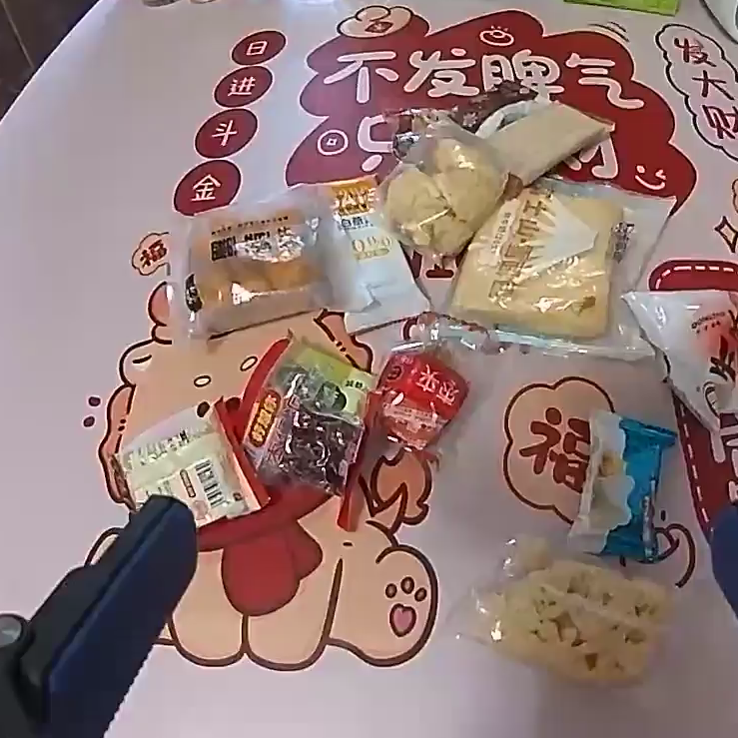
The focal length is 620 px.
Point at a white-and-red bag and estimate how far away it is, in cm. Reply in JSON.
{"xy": [717, 358], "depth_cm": 31.2}
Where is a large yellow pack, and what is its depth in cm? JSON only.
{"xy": [542, 263], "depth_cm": 36.5}
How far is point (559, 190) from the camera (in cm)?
41.4
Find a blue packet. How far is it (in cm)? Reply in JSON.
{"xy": [627, 487], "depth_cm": 30.6}
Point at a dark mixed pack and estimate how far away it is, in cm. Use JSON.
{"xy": [308, 422], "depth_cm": 31.3}
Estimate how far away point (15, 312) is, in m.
0.389
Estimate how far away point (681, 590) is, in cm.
29.5
